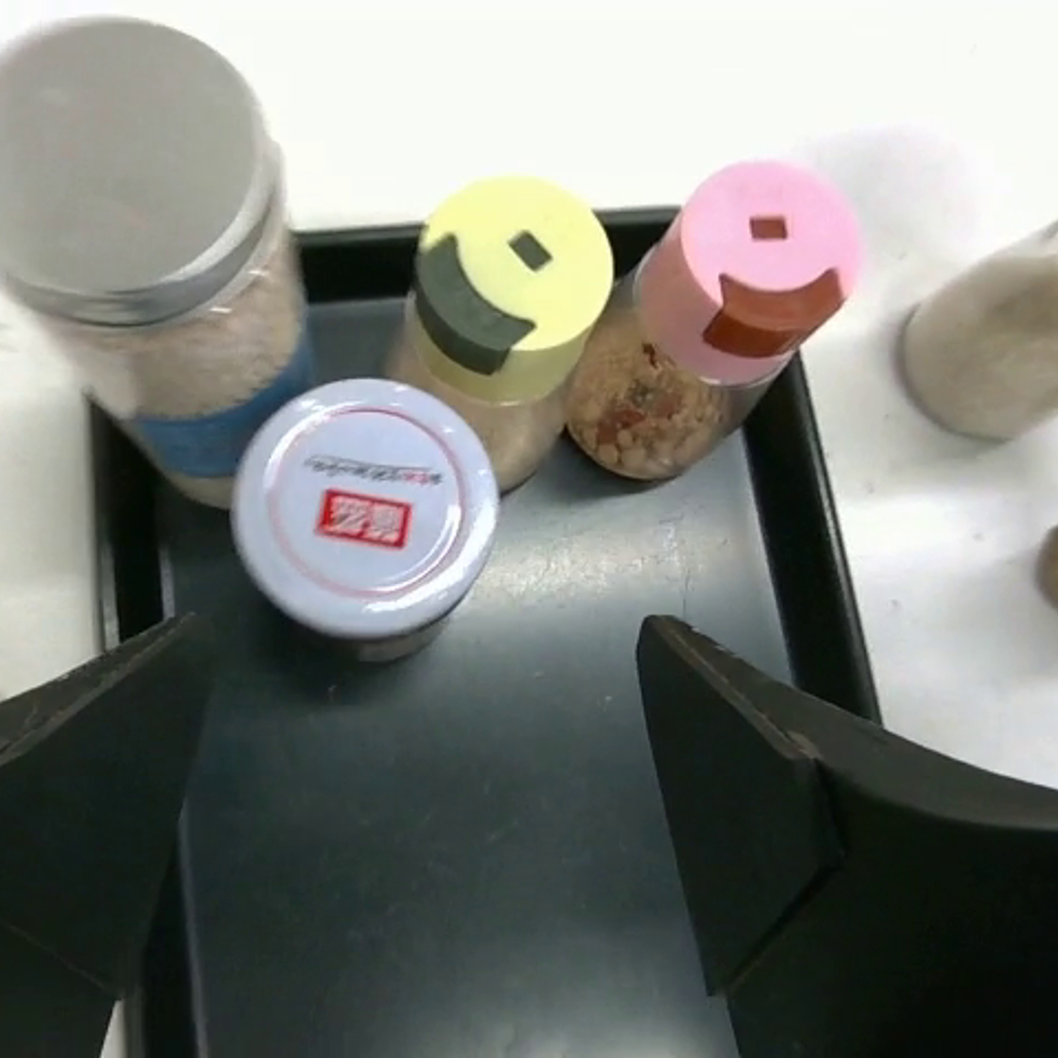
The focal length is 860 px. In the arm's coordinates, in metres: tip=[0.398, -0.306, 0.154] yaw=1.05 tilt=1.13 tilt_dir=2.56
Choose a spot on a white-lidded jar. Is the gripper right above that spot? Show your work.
White-lidded jar: at (364, 516)
Going straight down, the gripper lands at: (382, 693)
Offset right in the image: about -0.009 m
Offset up in the image: about 0.033 m
Image right, in the arm's axes = (cos(yaw), sin(yaw)) = (cos(1.05), sin(1.05)) = (0.498, 0.867)
Image up, in the arm's axes = (-sin(yaw), cos(yaw)) = (-0.867, 0.498)
Move = offset right * image right + offset up * image up = -0.009 * (0.498, 0.867) + 0.033 * (-0.867, 0.498) = (-0.033, 0.009) m
Goal = tip + move = (0.398, -0.306) + (-0.033, 0.009) = (0.365, -0.297) m
Length of the move = sqrt((-0.033)^2 + 0.009^2) = 0.034 m
Lined up (within 0.02 m)? 0.034 >= 0.02, so no
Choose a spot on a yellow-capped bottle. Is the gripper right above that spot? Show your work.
Yellow-capped bottle: at (512, 285)
Going straight down, the gripper lands at: (382, 693)
Offset right in the image: about 0.023 m
Offset up in the image: about 0.086 m
Image right, in the arm's axes = (cos(yaw), sin(yaw)) = (cos(1.05), sin(1.05)) = (0.498, 0.867)
Image up, in the arm's axes = (-sin(yaw), cos(yaw)) = (-0.867, 0.498)
Move = offset right * image right + offset up * image up = 0.023 * (0.498, 0.867) + 0.086 * (-0.867, 0.498) = (-0.063, 0.063) m
Goal = tip + move = (0.398, -0.306) + (-0.063, 0.063) = (0.335, -0.243) m
Length of the move = sqrt((-0.063)^2 + 0.063^2) = 0.089 m
Lined up (within 0.02 m)? 0.089 >= 0.02, so no
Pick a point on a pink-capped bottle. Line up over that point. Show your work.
Pink-capped bottle: at (757, 258)
Going straight down, the gripper lands at: (382, 693)
Offset right in the image: about 0.084 m
Offset up in the image: about 0.097 m
Image right, in the arm's axes = (cos(yaw), sin(yaw)) = (cos(1.05), sin(1.05)) = (0.498, 0.867)
Image up, in the arm's axes = (-sin(yaw), cos(yaw)) = (-0.867, 0.498)
Move = offset right * image right + offset up * image up = 0.084 * (0.498, 0.867) + 0.097 * (-0.867, 0.498) = (-0.042, 0.121) m
Goal = tip + move = (0.398, -0.306) + (-0.042, 0.121) = (0.356, -0.185) m
Length of the move = sqrt((-0.042)^2 + 0.121^2) = 0.128 m
Lined up to begin with (within 0.02 m)? 0.128 >= 0.02, so no
